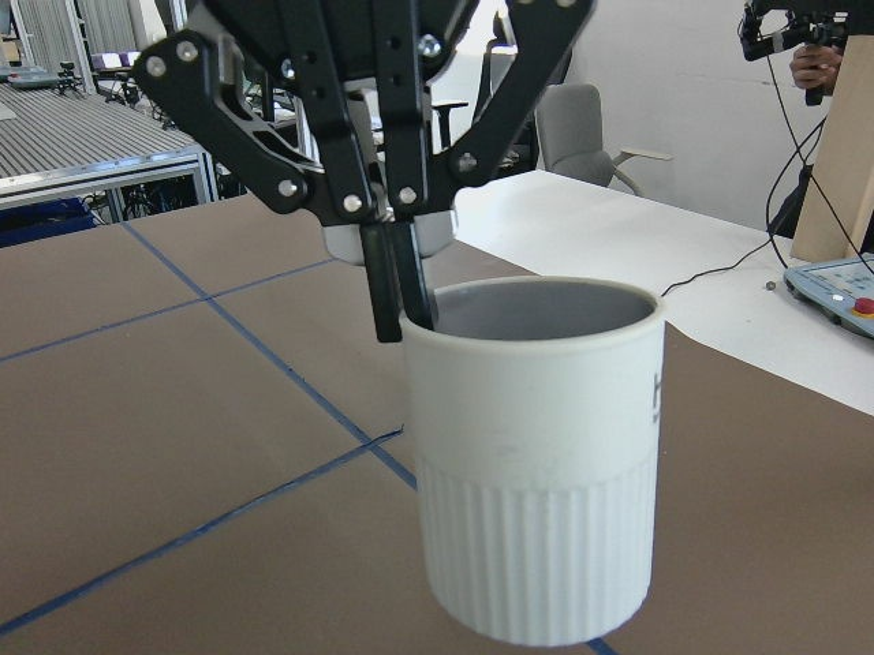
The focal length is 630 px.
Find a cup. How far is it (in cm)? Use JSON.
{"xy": [536, 371], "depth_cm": 15.4}
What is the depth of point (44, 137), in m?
1.901
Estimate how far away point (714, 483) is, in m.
0.543
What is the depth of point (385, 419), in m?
0.629
